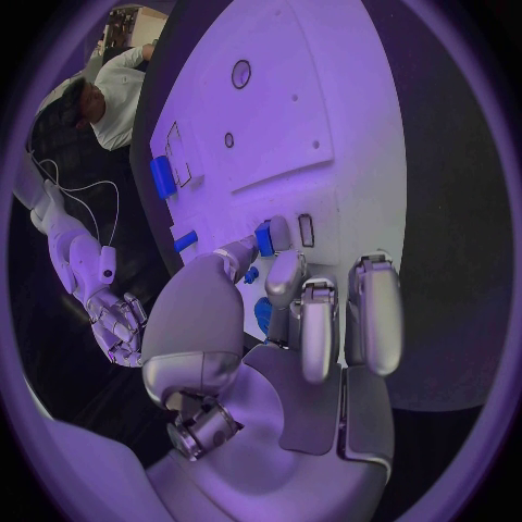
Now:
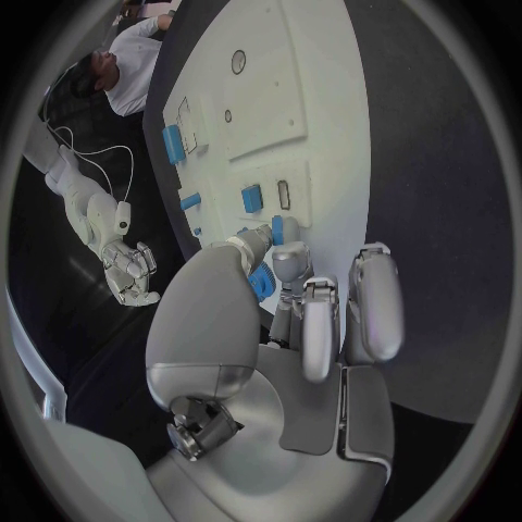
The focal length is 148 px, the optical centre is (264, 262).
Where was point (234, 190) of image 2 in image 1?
[239, 227]
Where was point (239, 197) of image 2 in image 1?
[247, 234]
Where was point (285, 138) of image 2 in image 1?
[308, 163]
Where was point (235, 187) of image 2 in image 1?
[241, 223]
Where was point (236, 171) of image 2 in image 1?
[241, 205]
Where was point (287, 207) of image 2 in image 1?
[311, 244]
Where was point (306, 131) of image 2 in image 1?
[333, 154]
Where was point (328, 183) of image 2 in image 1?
[360, 213]
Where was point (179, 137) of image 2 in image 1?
[169, 169]
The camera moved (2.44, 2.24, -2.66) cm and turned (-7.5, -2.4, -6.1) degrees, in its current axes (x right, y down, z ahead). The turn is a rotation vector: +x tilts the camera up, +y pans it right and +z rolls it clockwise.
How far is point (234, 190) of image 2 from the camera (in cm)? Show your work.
Same point in image 1: (239, 227)
Lens distortion: too large to triangulate
Estimated depth ≈ 19.5 cm
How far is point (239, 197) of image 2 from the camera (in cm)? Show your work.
Same point in image 1: (247, 234)
Lens distortion: too large to triangulate
Estimated depth ≈ 19.3 cm
